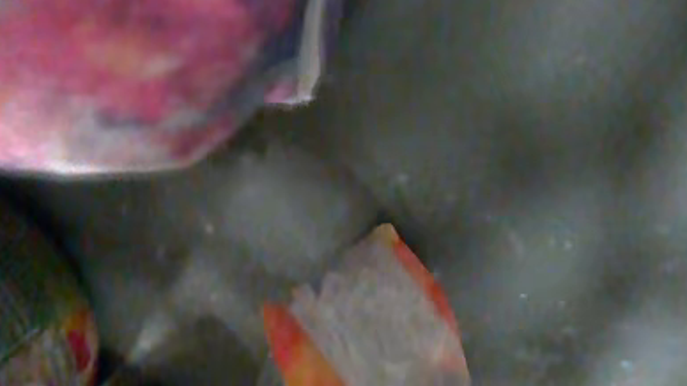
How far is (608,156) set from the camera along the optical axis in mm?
81

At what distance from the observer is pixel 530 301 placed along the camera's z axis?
0.304ft

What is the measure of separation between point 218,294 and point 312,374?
0.042 m

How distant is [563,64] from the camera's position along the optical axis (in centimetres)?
7.9

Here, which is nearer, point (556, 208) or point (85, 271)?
point (556, 208)

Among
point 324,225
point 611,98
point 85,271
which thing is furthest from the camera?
point 85,271

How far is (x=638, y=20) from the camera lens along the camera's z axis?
7.4 cm

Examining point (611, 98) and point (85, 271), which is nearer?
point (611, 98)

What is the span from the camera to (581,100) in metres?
0.080

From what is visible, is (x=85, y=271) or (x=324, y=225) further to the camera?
(x=85, y=271)

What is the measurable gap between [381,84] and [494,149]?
0.020 meters

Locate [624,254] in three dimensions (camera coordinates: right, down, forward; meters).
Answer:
(0.043, 0.009, 0.085)

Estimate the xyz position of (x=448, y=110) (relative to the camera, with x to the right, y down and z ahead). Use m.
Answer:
(0.016, -0.012, 0.086)

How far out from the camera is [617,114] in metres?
0.079

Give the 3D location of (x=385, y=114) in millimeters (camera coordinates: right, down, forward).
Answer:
(7, -12, 90)

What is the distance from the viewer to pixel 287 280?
0.107 meters

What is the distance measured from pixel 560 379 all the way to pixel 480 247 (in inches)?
1.08

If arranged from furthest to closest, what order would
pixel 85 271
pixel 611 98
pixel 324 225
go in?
pixel 85 271 > pixel 324 225 > pixel 611 98

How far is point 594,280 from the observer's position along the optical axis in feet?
0.288

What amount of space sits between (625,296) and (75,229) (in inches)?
4.10

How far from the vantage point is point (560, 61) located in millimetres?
79

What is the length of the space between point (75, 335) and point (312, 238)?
56 millimetres
